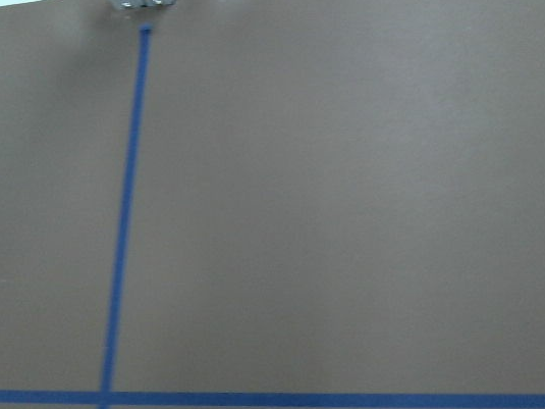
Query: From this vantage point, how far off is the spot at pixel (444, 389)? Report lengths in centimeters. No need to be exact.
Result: 35 centimeters.
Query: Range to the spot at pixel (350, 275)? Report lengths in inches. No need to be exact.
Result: 15 inches.
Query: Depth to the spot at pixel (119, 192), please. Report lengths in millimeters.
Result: 429 millimeters.
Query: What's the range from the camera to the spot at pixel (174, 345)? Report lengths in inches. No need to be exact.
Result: 15 inches.
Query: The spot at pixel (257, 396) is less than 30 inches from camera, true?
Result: Yes.
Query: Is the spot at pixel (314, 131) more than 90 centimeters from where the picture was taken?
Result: No.
